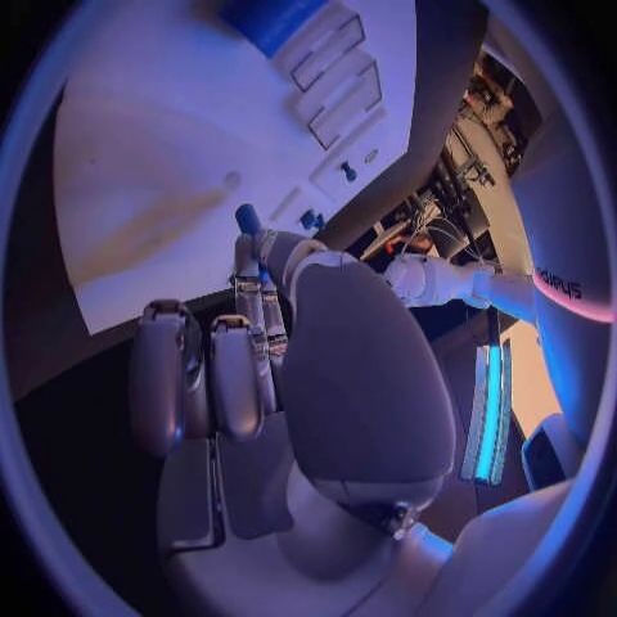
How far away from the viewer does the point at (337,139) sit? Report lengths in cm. Approximately 12.7 cm
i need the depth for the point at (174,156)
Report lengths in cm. Approximately 7.6 cm
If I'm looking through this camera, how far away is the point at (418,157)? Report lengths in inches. Approximately 11.7 in
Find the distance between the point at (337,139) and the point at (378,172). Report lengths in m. Approximately 0.196 m
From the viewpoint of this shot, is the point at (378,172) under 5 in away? No
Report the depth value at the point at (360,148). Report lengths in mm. Approximately 173 mm
